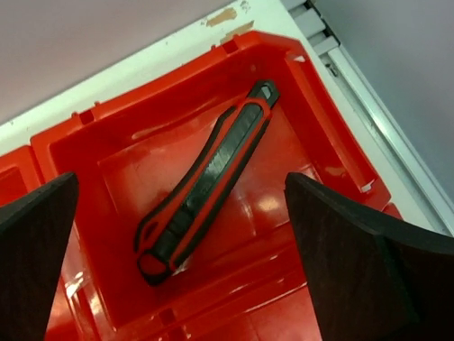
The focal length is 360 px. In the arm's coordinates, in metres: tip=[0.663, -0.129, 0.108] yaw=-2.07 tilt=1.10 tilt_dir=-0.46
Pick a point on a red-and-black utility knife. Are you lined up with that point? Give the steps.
Red-and-black utility knife: at (168, 233)
Where the gripper would land if lowered vertically: (192, 195)
Error right in the image: about -0.015 m
Error up in the image: about -0.022 m
Image right, in the arm's axes = (cos(yaw), sin(yaw)) = (cos(-2.07), sin(-2.07)) = (-0.479, -0.878)
Image up, in the arm's axes = (-sin(yaw), cos(yaw)) = (0.878, -0.479)
Move = error right * image right + error up * image up = -0.015 * (-0.479, -0.878) + (-0.022) * (0.878, -0.479) = (-0.012, 0.024) m
Target = tip + move = (0.663, -0.129) + (-0.012, 0.024) = (0.651, -0.105) m
Distance to move = sqrt((-0.012)^2 + 0.024^2) = 0.027 m
Lined up (within 0.02 m)? 0.027 >= 0.02, so no
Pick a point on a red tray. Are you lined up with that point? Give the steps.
Red tray: at (129, 147)
Where the gripper would land if lowered vertically: (192, 195)
Error right in the image: about -0.047 m
Error up in the image: about 0.037 m
Image right, in the arm's axes = (cos(yaw), sin(yaw)) = (cos(-2.07), sin(-2.07)) = (-0.479, -0.878)
Image up, in the arm's axes = (-sin(yaw), cos(yaw)) = (0.878, -0.479)
Move = error right * image right + error up * image up = -0.047 * (-0.479, -0.878) + 0.037 * (0.878, -0.479) = (0.055, 0.024) m
Target = tip + move = (0.663, -0.129) + (0.055, 0.024) = (0.718, -0.105) m
Distance to move = sqrt(0.055^2 + 0.024^2) = 0.060 m
Lined up (within 0.02 m)? 0.060 >= 0.02, so no
